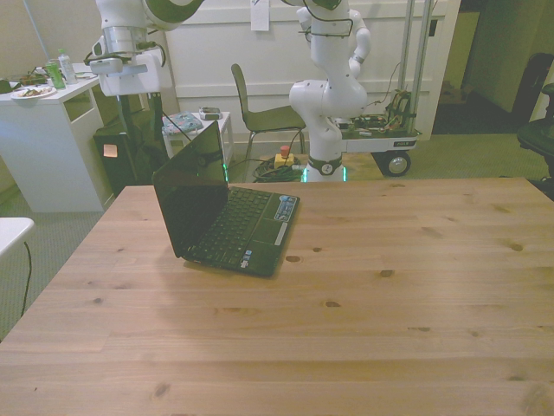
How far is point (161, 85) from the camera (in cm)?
68.5
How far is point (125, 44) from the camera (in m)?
0.68
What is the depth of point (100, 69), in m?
0.76
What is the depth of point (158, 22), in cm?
69.3
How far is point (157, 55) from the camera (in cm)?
67.3
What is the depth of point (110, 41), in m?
0.68
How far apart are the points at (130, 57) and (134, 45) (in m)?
0.03
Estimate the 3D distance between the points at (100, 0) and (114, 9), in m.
0.03
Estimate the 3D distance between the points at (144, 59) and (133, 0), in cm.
11.6
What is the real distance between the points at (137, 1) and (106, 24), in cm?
7.8
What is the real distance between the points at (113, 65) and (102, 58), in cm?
2.8
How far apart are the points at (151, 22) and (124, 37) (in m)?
0.07
